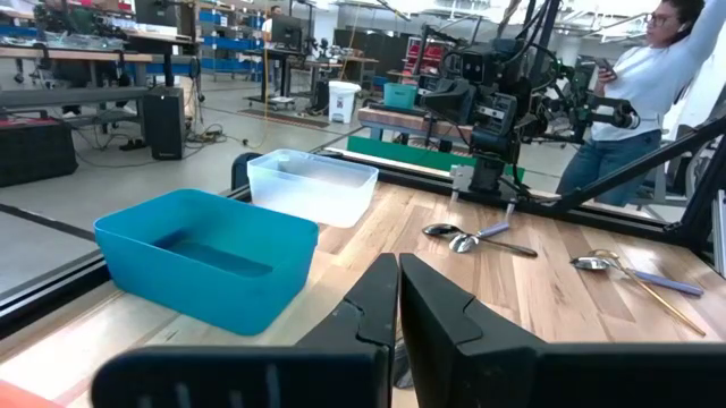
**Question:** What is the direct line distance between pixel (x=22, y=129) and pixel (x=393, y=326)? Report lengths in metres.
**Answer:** 3.272m.

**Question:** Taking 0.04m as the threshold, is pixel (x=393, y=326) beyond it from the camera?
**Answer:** Yep.

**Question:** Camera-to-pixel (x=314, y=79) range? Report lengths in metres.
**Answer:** 4.796m.

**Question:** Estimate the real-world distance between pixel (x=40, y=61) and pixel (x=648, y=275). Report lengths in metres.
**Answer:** 3.665m.

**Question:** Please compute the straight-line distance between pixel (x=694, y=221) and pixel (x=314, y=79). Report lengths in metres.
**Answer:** 4.656m.

